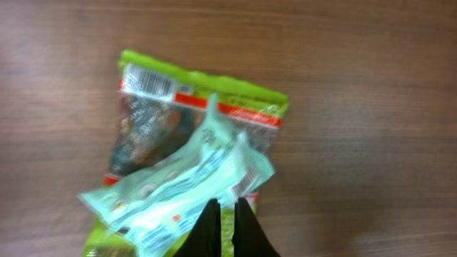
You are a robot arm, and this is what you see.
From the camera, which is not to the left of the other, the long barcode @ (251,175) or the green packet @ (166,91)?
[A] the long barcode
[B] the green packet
A
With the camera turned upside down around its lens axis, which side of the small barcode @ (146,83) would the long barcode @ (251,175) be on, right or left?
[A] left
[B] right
A
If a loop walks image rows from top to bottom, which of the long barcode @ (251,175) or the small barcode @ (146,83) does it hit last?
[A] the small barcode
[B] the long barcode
B
